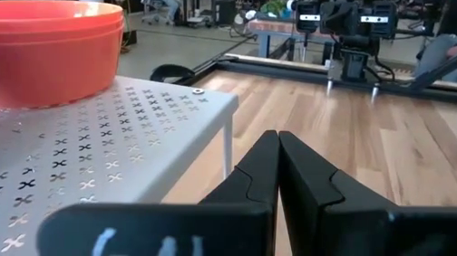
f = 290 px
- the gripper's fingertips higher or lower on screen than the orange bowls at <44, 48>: lower
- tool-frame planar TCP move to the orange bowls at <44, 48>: left 5.6 inches; up 0.8 inches
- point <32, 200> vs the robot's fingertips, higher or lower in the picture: lower
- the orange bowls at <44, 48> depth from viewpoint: 7.2 inches
